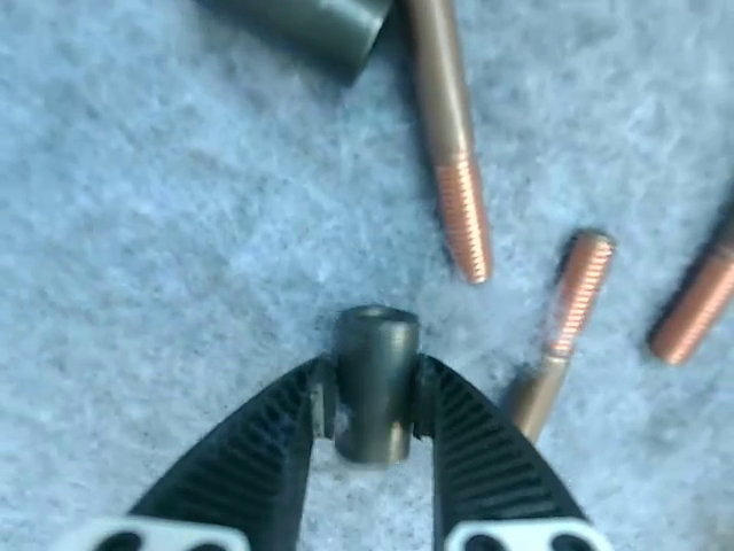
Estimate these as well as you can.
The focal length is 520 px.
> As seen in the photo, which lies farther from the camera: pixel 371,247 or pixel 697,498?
pixel 697,498
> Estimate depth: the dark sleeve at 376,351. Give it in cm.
11.0
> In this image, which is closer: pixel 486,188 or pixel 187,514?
pixel 187,514
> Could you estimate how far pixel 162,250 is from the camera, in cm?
11.9
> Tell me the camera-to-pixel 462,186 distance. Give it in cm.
10.4
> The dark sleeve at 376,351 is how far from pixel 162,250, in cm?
5.4
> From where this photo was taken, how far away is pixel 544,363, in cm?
12.0
